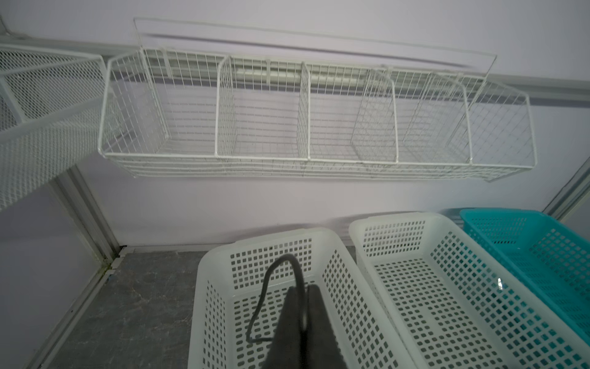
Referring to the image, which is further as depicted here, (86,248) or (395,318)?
(86,248)

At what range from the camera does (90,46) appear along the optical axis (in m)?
0.287

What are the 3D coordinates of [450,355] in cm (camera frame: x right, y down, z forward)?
(26.2, 28.1, 35.8)

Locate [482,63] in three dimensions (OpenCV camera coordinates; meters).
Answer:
(0.329, -0.197, 0.370)

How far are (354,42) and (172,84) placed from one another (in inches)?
11.84

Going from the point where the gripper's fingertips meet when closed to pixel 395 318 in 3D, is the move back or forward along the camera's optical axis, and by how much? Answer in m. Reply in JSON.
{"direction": "forward", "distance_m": 0.210}

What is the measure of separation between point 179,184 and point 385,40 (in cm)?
46.5

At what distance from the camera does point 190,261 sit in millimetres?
472

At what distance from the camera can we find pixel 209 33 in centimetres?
30.5

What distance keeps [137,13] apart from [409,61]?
16.49 inches

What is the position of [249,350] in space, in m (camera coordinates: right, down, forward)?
(-0.082, 0.260, 0.341)

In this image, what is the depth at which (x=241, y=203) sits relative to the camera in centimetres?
48.3

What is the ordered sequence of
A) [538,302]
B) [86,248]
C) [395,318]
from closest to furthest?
[395,318]
[538,302]
[86,248]

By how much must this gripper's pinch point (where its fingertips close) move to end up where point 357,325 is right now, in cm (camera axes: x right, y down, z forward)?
(9.7, 17.1, 24.7)

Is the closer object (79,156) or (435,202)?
(79,156)

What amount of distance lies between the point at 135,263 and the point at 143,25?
1.428 ft

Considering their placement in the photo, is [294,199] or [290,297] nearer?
[290,297]

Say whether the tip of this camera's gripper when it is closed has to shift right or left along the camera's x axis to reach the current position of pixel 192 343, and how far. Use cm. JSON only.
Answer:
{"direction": "left", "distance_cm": 13.3}

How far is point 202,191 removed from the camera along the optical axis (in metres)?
0.456

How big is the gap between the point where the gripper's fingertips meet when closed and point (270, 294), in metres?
0.366

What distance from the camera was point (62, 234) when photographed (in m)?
0.395

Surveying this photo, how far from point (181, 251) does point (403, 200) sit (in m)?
0.562

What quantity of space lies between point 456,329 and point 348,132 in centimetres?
40.7

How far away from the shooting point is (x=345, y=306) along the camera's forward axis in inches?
14.55

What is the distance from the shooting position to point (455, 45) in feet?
1.152

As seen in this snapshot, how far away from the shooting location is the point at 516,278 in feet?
1.277

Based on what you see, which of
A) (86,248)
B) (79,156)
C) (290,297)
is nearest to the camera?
(290,297)
